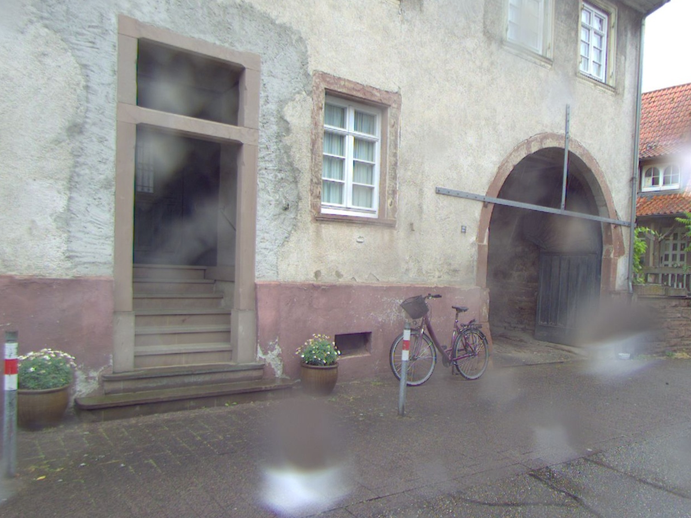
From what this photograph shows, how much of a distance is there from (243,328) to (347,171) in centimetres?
247

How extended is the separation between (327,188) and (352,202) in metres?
0.40

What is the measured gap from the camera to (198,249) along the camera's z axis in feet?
25.6

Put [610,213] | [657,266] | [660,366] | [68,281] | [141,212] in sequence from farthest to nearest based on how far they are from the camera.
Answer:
[657,266] > [610,213] > [660,366] > [141,212] > [68,281]

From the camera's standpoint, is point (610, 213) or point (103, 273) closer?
point (103, 273)

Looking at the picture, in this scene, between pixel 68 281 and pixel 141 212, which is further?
pixel 141 212

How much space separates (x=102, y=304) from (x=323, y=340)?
7.70ft

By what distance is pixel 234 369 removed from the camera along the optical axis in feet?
19.9

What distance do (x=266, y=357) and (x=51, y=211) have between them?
2610mm

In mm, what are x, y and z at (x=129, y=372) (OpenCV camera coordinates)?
(-2117, 1078, 5430)

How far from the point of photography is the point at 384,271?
731 cm

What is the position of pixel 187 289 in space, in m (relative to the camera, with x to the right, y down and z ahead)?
(-2.02, 0.38, 7.13)

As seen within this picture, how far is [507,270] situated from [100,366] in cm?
975

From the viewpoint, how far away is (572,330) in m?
11.1

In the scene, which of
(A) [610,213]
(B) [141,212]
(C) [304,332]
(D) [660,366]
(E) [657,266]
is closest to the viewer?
(C) [304,332]

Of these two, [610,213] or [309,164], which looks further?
[610,213]

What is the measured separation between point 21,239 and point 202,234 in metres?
2.95

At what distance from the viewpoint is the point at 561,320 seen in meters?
11.4

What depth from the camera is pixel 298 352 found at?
6.30m

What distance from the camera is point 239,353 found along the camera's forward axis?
245 inches

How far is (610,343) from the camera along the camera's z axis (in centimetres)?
1060

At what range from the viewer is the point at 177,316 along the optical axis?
658cm

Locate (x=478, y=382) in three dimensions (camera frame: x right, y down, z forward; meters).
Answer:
(1.82, 1.62, 7.28)
